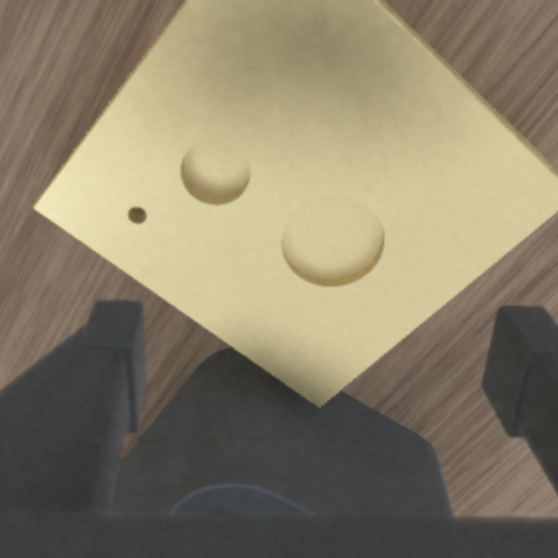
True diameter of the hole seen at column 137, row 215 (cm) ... 0.5
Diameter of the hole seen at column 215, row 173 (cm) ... 1.9
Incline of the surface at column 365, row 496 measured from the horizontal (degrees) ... 90
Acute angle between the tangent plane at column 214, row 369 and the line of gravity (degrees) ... 0
